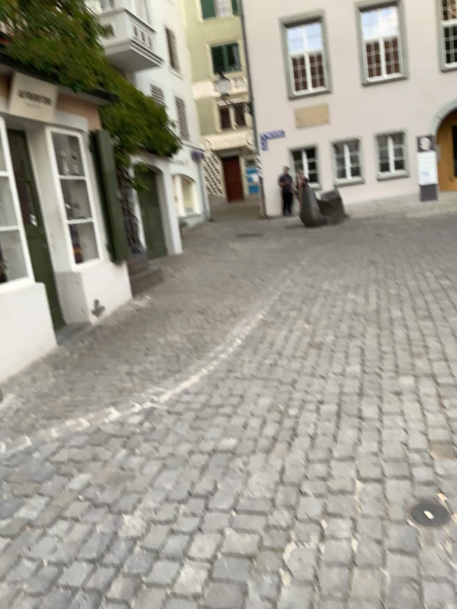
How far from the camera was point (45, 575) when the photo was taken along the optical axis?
207 cm

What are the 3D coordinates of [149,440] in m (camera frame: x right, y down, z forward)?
(-0.48, 0.84, 3.10)

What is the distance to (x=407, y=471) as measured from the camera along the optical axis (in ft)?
8.05

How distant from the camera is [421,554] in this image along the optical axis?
6.41ft

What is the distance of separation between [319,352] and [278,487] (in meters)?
1.95

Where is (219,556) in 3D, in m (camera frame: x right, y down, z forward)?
(-0.04, 1.03, 2.06)

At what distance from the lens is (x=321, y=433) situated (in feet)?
9.55

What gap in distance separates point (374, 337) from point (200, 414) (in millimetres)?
1863

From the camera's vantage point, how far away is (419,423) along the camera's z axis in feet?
9.51

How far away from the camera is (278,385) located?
145 inches

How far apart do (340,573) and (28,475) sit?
1.81 meters

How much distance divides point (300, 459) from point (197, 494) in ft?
1.87

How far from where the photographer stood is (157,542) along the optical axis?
85.8 inches

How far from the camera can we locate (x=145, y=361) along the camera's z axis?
15.1 feet

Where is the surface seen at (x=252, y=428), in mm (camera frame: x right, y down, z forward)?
(139, 763, 3086)

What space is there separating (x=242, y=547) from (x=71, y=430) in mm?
1672

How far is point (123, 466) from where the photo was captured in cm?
282
